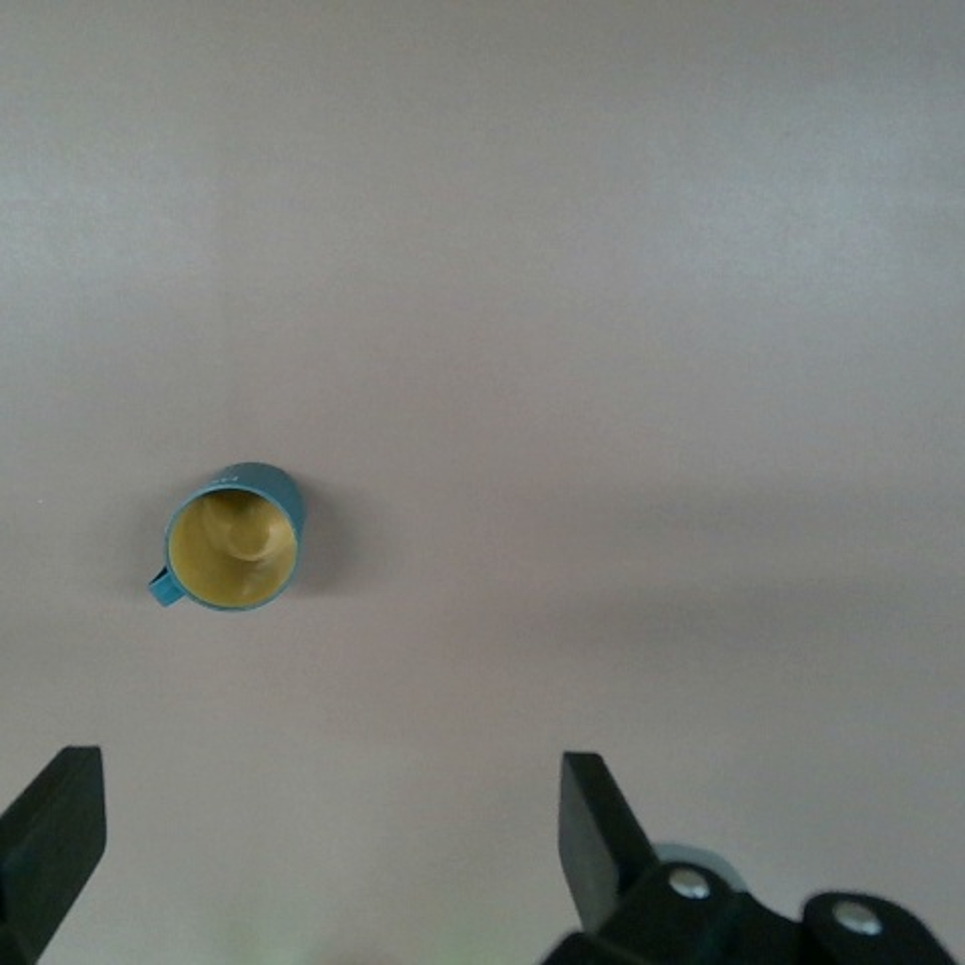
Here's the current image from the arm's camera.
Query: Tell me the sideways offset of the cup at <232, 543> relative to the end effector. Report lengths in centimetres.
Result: 10.2 left
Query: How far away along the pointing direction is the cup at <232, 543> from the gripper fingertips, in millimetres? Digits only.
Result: 407
